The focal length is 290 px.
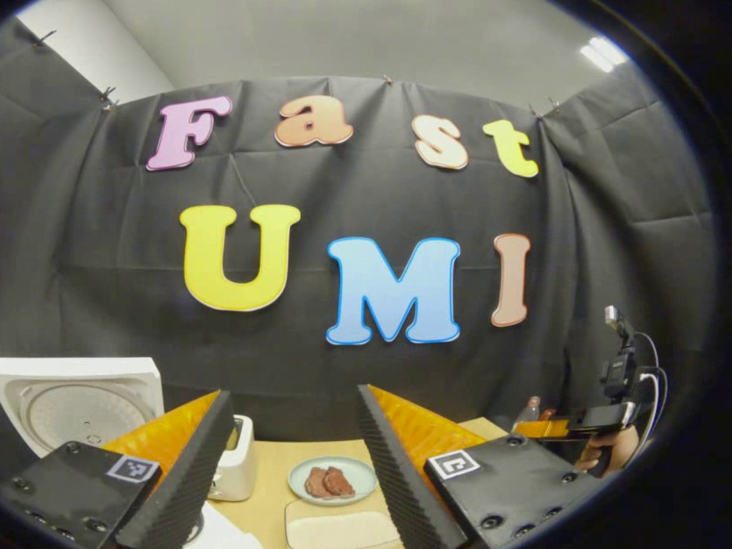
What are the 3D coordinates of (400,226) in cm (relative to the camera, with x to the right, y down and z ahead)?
(10.0, -15.0, 78.6)

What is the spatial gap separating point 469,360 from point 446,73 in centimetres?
244.1

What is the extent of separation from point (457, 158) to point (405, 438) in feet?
3.070

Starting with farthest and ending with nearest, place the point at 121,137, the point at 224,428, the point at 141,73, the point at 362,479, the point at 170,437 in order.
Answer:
the point at 141,73 → the point at 121,137 → the point at 362,479 → the point at 224,428 → the point at 170,437

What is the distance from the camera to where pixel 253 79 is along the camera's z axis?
79.5 centimetres

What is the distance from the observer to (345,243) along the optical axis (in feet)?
2.484

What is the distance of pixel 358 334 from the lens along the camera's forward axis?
751 mm

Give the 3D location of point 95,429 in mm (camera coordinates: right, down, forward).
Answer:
(-371, 279, 212)

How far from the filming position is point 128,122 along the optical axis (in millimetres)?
672

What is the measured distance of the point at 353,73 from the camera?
72.91 inches

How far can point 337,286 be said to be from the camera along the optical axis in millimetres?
753

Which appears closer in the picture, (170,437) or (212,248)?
(170,437)

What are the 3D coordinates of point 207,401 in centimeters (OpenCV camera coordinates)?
(-8.2, 8.2, 12.5)

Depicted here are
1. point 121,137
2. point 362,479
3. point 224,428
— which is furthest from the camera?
point 121,137

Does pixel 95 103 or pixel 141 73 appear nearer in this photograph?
pixel 95 103

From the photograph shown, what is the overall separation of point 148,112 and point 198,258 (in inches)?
30.34

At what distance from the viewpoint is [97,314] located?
59.5cm

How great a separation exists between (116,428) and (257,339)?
477 millimetres

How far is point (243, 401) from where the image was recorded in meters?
0.696

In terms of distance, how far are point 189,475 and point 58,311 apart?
106.2 centimetres

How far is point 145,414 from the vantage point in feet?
0.937

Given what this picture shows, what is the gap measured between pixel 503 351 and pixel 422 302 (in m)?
0.365
